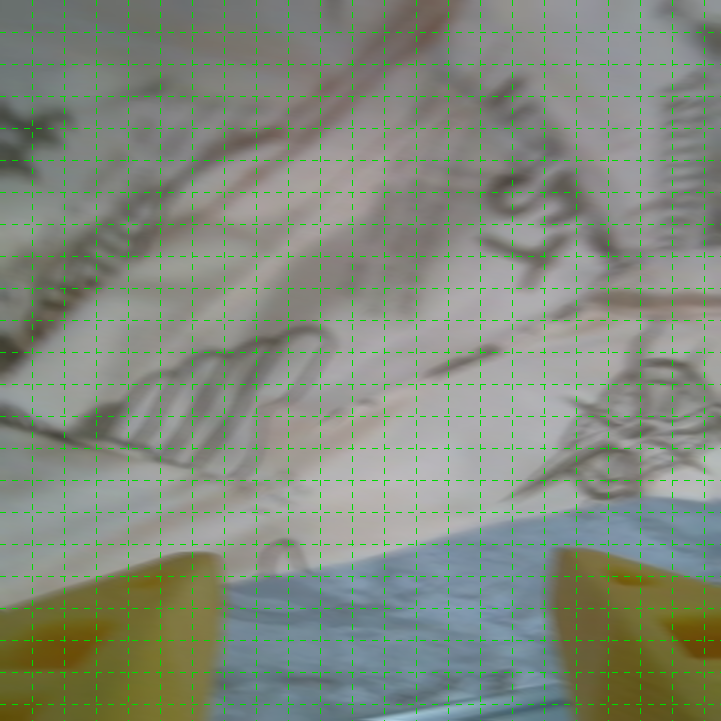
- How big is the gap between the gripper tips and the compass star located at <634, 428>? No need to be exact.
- 19 cm
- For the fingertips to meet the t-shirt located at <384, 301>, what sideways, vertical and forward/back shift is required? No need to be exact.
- 0 cm to the right, 1 cm up, 9 cm forward
